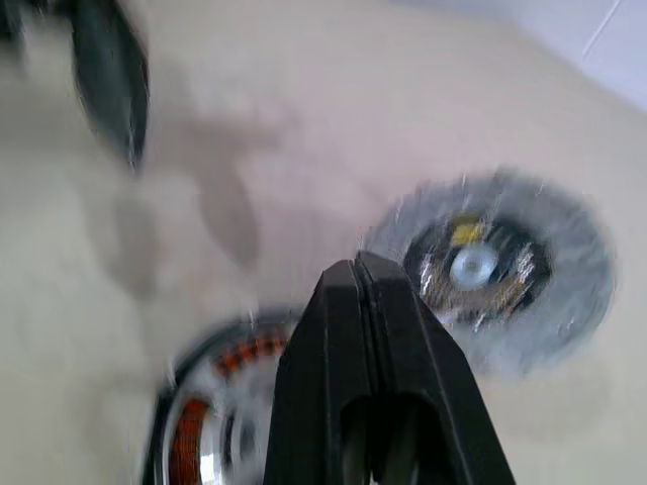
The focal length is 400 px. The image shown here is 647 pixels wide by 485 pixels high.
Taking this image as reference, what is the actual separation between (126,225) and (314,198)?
0.363 feet

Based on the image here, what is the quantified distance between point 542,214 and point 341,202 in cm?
13.1

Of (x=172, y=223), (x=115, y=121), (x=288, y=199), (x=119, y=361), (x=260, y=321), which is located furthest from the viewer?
(x=288, y=199)

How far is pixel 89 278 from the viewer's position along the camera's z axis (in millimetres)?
182

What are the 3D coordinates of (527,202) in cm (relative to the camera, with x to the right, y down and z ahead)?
(7.9, -1.5, 15.0)

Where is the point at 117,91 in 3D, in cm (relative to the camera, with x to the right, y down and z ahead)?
(-6.9, -5.1, 13.5)

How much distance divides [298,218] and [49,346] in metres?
0.138

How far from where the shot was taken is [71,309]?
0.556 feet

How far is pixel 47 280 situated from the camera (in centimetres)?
17.6

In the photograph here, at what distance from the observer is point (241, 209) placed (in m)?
0.232

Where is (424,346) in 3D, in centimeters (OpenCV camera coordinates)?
(1.7, 1.7, 6.3)

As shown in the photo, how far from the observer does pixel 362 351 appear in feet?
0.208

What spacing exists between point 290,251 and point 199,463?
0.114 meters

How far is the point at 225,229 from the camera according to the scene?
0.220 m

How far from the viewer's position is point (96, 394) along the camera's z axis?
0.490 ft

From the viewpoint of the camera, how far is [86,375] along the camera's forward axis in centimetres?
15.3

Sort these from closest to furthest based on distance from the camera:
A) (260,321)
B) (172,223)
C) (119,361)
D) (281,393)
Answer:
1. (281,393)
2. (119,361)
3. (260,321)
4. (172,223)

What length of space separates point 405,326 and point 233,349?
0.120 meters

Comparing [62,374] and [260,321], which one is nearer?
[62,374]

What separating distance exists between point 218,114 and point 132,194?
0.320 feet

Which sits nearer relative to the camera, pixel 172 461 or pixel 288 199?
pixel 172 461

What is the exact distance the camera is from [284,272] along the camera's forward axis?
0.211m

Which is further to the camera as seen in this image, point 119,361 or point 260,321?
point 260,321
